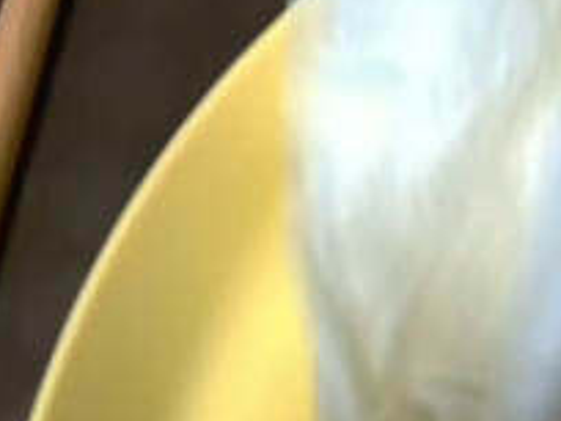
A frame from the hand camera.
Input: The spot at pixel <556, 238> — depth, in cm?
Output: 9.9
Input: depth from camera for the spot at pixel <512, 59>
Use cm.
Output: 10.5
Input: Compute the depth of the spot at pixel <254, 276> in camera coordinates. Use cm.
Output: 11.0
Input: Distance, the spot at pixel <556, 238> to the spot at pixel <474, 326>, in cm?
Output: 1.4
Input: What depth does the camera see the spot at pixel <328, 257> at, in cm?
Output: 10.8
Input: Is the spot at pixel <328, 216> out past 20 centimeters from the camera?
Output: no
